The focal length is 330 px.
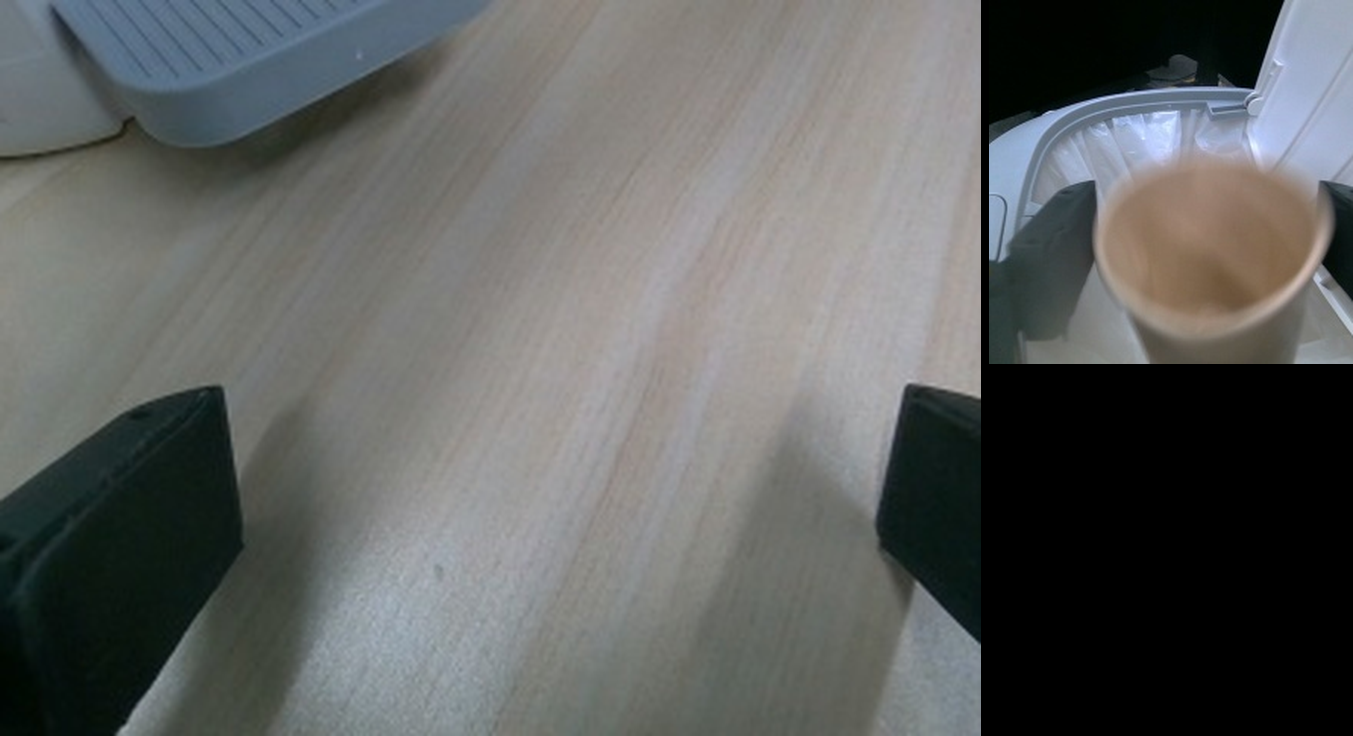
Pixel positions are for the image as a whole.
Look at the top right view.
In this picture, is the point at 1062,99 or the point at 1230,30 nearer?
the point at 1230,30

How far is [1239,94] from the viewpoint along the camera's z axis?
0.655 feet

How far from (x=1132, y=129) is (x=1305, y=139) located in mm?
99

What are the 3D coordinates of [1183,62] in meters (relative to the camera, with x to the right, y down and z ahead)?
(0.071, -0.646, 1.783)

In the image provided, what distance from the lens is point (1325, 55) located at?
0.15m

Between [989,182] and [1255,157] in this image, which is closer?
[989,182]

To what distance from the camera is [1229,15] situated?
1.32 meters

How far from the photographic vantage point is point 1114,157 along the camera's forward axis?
0.668 feet

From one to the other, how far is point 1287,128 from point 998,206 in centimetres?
14.2

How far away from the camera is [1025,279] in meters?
0.07

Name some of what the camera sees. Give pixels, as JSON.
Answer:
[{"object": "blurred paper cup", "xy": [1209, 256]}]

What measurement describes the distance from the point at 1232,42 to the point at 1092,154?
1.33 m

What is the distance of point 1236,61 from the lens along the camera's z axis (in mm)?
1373

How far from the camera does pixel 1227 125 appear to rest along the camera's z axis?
0.20 m

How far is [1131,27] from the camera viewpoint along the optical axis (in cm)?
151.0

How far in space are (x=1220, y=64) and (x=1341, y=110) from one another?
1456mm

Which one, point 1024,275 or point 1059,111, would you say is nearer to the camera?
point 1024,275

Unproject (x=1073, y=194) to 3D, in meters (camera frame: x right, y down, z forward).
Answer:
(-0.027, 0.004, 0.091)
